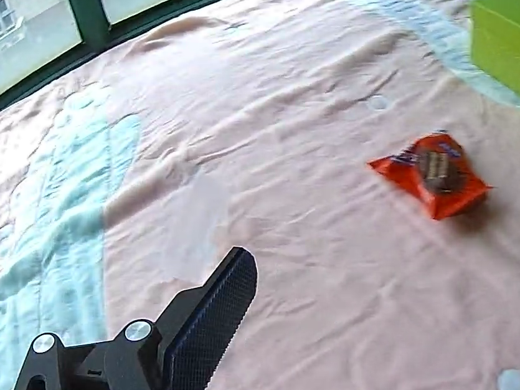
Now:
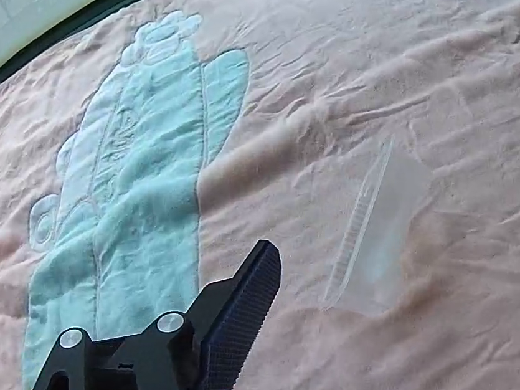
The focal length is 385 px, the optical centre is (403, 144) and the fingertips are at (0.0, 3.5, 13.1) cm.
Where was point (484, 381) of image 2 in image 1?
[267, 328]
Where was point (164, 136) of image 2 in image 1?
[84, 179]
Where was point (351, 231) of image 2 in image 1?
[192, 234]
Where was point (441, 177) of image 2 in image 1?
[252, 195]
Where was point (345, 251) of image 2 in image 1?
[187, 246]
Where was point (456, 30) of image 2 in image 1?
[284, 87]
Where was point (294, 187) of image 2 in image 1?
[161, 207]
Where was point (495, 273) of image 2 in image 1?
[280, 256]
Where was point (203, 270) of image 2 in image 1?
[106, 264]
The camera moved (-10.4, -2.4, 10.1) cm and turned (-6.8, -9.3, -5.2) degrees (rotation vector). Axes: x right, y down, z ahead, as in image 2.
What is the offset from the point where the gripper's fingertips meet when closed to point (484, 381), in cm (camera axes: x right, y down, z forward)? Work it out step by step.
In image 1: (267, 328)
Lens distortion: too large to triangulate
Depth: about 16.0 cm
Right of the camera: about 3.9 cm
Down from the camera: about 11.6 cm
From the fingertips = (right, down, depth) - fingertips = (3.9, 11.6, 16.0) - (0.0, 3.5, 13.1) = (3.9, 8.1, 2.9) cm
Would the fingertips close on that exact spot? no
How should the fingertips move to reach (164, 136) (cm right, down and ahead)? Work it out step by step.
In image 1: (84, 179)
Lens distortion: too large to triangulate
Depth: about 25.7 cm
Right of the camera: about -18.6 cm
Down from the camera: about -0.7 cm
From the fingertips = (right, down, depth) - fingertips = (-18.6, -0.7, 25.7) - (0.0, 3.5, 13.1) = (-18.6, -4.2, 12.6) cm
Would the fingertips close on that exact spot? no
